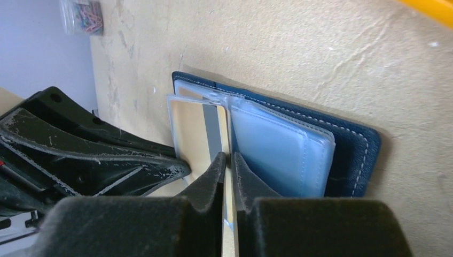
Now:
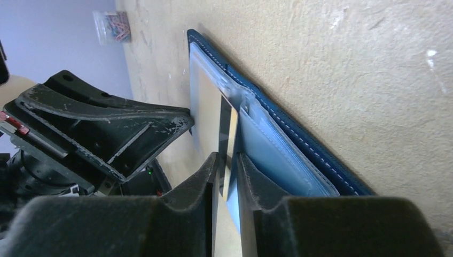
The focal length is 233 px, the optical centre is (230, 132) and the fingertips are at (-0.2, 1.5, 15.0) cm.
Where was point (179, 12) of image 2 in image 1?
[177, 35]
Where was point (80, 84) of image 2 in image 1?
[70, 106]
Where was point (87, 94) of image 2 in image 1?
[76, 120]
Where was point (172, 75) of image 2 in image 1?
[158, 90]
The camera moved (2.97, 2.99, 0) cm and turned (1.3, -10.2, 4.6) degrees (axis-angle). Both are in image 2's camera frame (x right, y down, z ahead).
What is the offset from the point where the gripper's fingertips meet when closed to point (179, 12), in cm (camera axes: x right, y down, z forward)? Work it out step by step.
Match in image 1: (177, 35)
Lens distortion: small
Without the rotation = (177, 35) rotated by (-1.3, 10.2, -4.6) degrees = (213, 46)
Parallax in x = 213 - 179 = 34 px
Pixels from centre = 213 - 230 = -17 px
Depth = (focal length × move right - pixels from centre × move ahead) / parallax = (233 × 2.97 - (-17) × 0) / 34 = (692.01 - 0) / 34 = 692.01 / 34 = 20.4 cm
Right of the camera ≈ -4.6 cm
Down from the camera ≈ -10.6 cm
Offset = (right, down, depth) - fingertips = (-4.6, -10.6, 20.4) - (-0.2, 1.5, 15.0) = (-4.4, -12.1, 5.4) cm
If I closed now, would that point be between the fingertips? no
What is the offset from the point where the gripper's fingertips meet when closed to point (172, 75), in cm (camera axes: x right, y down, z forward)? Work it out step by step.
Match in image 1: (158, 90)
Lens distortion: small
Without the rotation = (158, 90) rotated by (-1.3, 10.2, -4.6) degrees = (199, 101)
Parallax in x = 199 - 172 = 27 px
Pixels from centre = 199 - 230 = -31 px
Depth = (focal length × move right - pixels from centre × move ahead) / parallax = (233 × 2.97 - (-31) × 0) / 27 = (692.01 - 0) / 27 = 692.01 / 27 = 25.6 cm
Right of the camera = (x - centre x) × depth / focal length = (172 - 230) × 25.6 / 233 = -6.4 cm
Down from the camera = (y - centre y) × depth / focal length = (75 - 132) × 25.6 / 233 = -6.3 cm
Offset = (right, down, depth) - fingertips = (-6.4, -6.3, 25.6) - (-0.2, 1.5, 15.0) = (-6.2, -7.8, 10.6) cm
If I closed now, would that point be between the fingertips? no
